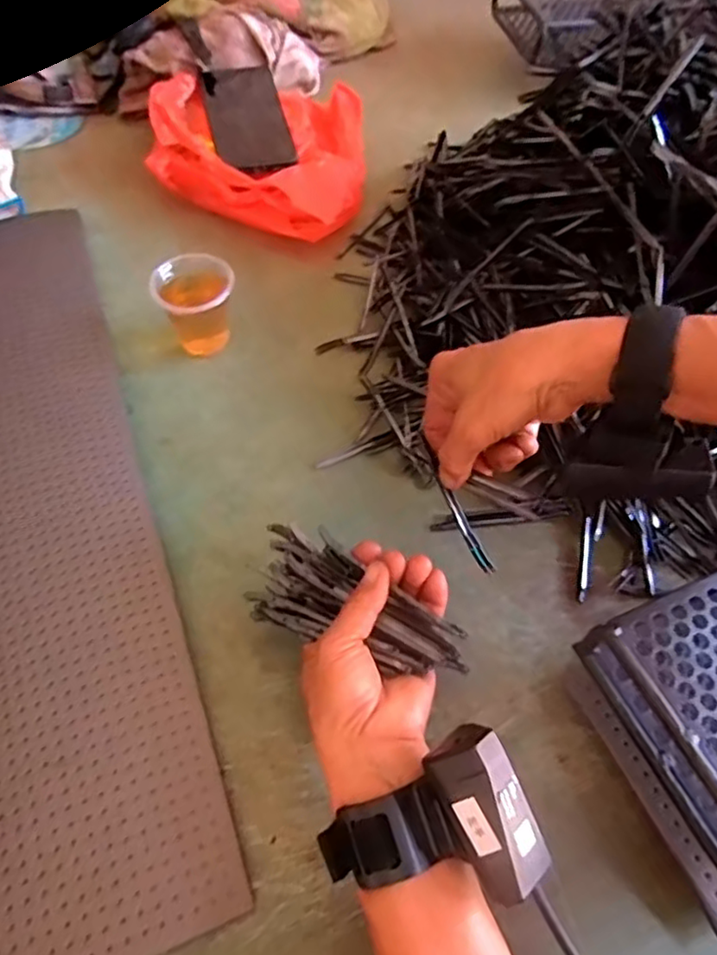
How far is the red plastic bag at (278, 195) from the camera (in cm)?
64.2
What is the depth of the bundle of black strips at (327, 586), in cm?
36.9
